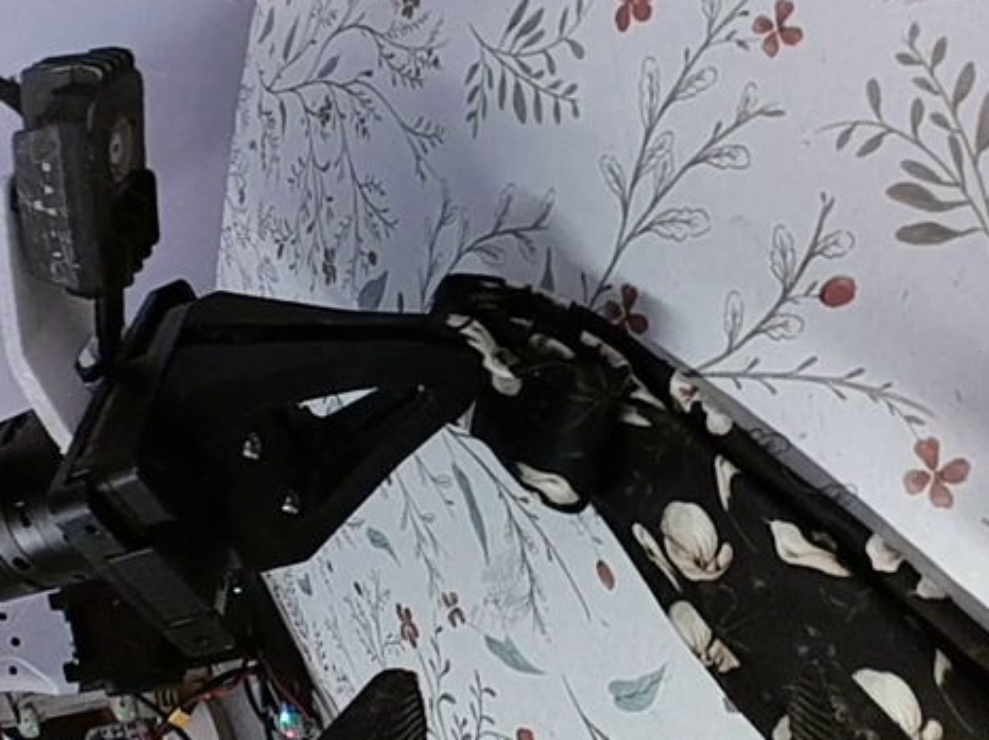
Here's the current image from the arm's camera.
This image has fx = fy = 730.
Which horizontal and vertical shift centers the end effector on the cloth @ column 779, row 92 (meters)? A rough figure will do. Number only. Count left and down as positive.
-0.04, -0.07
